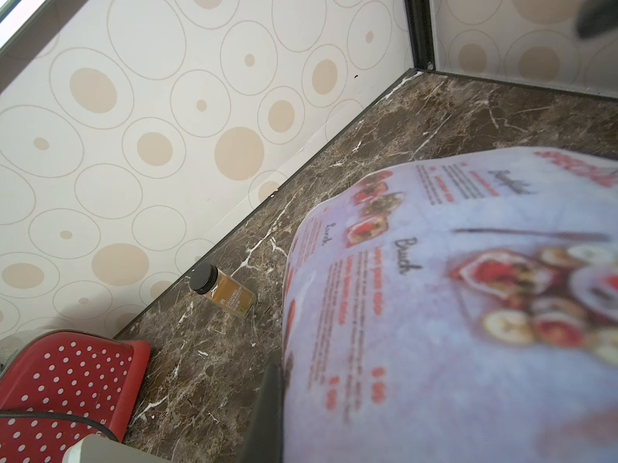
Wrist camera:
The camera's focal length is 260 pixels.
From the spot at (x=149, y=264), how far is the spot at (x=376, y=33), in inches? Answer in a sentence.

The Euclidean distance from the spot at (x=149, y=264) to the spot at (x=376, y=33) measures 25.8 in.

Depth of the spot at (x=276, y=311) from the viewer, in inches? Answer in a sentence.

The spot at (x=276, y=311) appears at a camera distance of 15.8 in.

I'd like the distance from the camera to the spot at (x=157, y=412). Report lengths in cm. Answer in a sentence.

The camera sees the spot at (x=157, y=412) at a depth of 39.8 cm.

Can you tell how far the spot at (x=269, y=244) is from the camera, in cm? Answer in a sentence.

Seen from the camera, the spot at (x=269, y=244) lies at a depth of 48.6 cm.

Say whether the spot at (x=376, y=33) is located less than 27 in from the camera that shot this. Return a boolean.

True

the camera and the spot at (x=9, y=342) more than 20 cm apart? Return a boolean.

True

